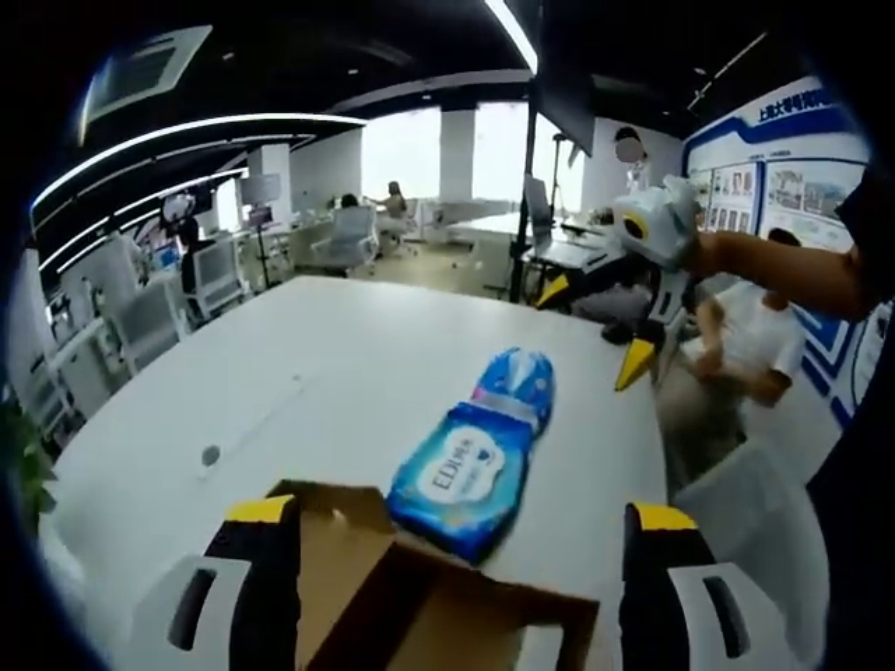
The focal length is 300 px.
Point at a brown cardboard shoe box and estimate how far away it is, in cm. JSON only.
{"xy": [393, 604], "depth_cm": 18.3}
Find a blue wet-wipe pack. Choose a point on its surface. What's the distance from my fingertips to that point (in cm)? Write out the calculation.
Where the fingertips would meet: at (457, 483), depth ≈ 12.4 cm
Blue wet-wipe pack: at (455, 495), depth ≈ 27.1 cm
Forward = object depth − fingertip depth = 27.1 − 12.4 = 14.7 cm
Right of the fingertips ≈ -0.5 cm
Down from the fingertips ≈ 7.3 cm
Total distance = √(forward² + right² + down²) = √(14.7² + (-0.5)² + 7.3²) = 16.4 cm
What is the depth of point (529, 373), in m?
0.401
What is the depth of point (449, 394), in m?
0.454
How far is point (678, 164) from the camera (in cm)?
232.9
